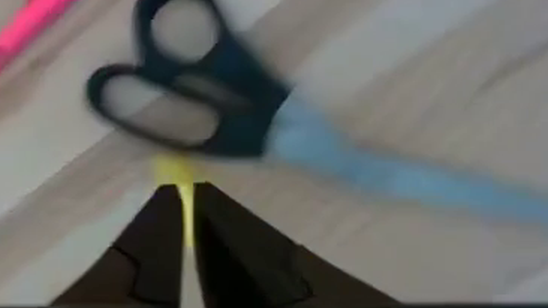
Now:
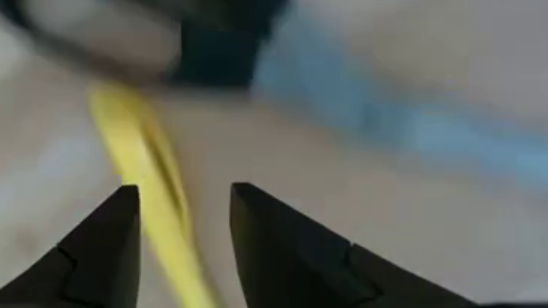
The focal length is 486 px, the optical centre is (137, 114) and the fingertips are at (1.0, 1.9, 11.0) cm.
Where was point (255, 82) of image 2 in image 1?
[269, 151]
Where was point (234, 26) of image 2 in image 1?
[252, 112]
